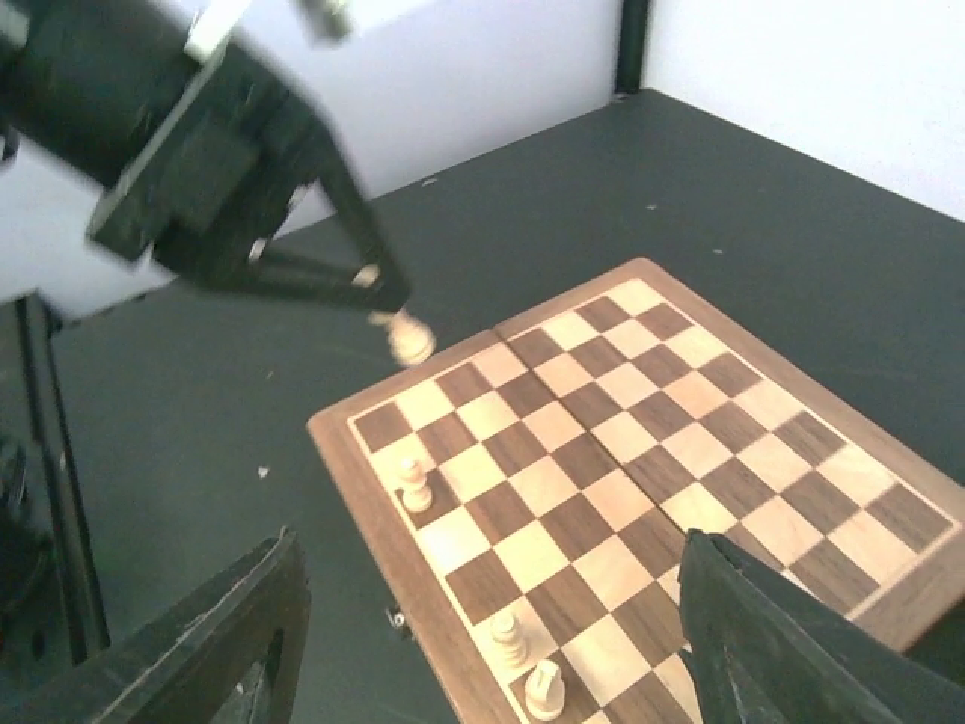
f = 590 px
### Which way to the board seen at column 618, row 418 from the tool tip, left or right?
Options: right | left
right

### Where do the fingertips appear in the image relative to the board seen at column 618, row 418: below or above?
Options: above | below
below

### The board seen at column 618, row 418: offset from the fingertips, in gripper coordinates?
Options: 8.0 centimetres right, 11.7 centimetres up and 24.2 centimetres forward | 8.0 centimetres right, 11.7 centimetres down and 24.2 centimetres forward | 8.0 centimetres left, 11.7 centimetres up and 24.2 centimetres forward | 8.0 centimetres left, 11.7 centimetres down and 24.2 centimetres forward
8.0 centimetres right, 11.7 centimetres down and 24.2 centimetres forward

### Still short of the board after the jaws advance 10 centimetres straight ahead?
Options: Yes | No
Yes

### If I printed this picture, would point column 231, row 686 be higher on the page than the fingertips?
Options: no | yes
no

